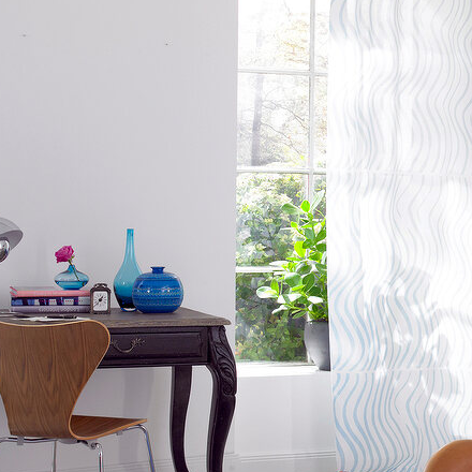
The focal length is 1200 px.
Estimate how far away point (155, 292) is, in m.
4.543
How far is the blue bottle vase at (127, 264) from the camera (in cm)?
464.8
